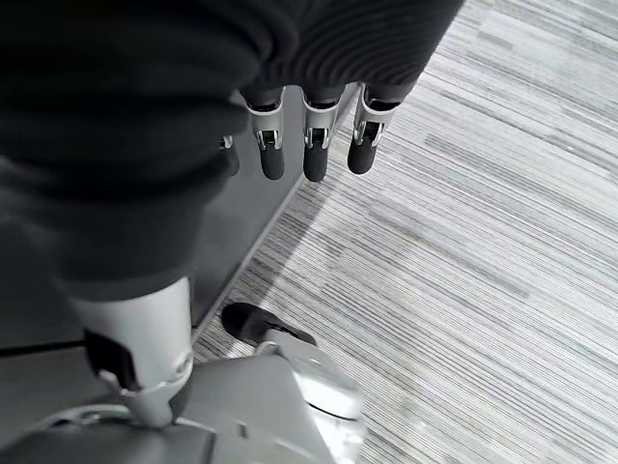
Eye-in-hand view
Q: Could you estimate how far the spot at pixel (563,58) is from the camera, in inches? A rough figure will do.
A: 27in
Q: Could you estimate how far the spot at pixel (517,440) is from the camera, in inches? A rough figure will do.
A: 20in
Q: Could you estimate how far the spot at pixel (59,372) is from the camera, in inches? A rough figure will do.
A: 7in
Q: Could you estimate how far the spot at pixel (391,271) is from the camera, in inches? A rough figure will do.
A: 23in
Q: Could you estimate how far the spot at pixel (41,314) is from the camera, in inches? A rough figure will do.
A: 6in
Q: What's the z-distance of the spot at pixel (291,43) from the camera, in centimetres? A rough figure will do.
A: 7cm
